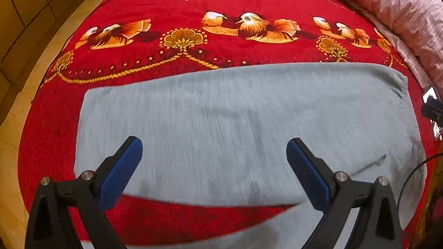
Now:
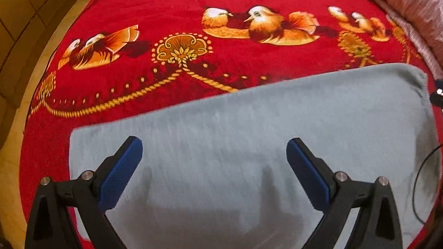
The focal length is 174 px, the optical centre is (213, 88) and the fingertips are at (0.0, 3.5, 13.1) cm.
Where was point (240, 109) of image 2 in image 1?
[223, 81]
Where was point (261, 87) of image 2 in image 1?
[241, 67]
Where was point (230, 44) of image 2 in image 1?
[222, 39]
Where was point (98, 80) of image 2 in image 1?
[113, 57]
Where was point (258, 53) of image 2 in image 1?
[243, 46]
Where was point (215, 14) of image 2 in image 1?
[213, 17]
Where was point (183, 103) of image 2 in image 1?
[180, 74]
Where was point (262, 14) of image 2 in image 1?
[251, 18]
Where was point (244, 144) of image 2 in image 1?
[223, 103]
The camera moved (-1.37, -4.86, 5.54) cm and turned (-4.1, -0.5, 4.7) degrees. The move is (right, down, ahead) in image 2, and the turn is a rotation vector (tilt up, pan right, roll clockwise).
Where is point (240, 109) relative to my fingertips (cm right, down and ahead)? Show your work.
In image 1: (223, 81)
Lens distortion: small
With the camera's turn undone = (223, 81) rotated by (4.1, 0.5, -4.7) degrees = (223, 68)
Disparity in y = 68 - 109 = -41 px
Pixels from centre = 68 - 88 = -20 px
Depth = (focal length · move down - pixels from centre · move ahead) / disparity = (174 · (-4.86) - (-20) · 5.54) / (-41) = (-845.64 - (-110.8)) / (-41) = -734.84 / (-41) = 17.9 cm
Right of the camera = (x - centre x) · depth / focal length = (240 - 213) · 17.9 / 174 = 2.8 cm
Down from the camera = (y - centre y) · depth / focal length = (109 - 88) · 17.9 / 174 = 2.2 cm
Offset = (right, down, depth) - fingertips = (2.8, 2.2, 17.9) - (0.0, 3.5, 13.1) = (2.8, -1.3, 4.8) cm
Between the fingers? no
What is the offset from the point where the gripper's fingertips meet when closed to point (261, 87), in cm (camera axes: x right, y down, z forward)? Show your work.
In image 1: (241, 67)
Lens distortion: small
With the camera's turn undone = (241, 67) rotated by (4.1, 0.5, -4.7) degrees = (241, 52)
Disparity in y = 52 - 87 = -35 px
Pixels from centre = 52 - 88 = -36 px
Depth = (focal length · move down - pixels from centre · move ahead) / disparity = (174 · (-4.86) - (-36) · 5.54) / (-35) = (-845.64 - (-199.44)) / (-35) = -646.2 / (-35) = 18.5 cm
Right of the camera ≈ 5.3 cm
Down from the camera ≈ -0.1 cm
Offset = (right, down, depth) - fingertips = (5.3, -0.1, 18.5) - (0.0, 3.5, 13.1) = (5.3, -3.6, 5.4) cm
Between the fingers? no
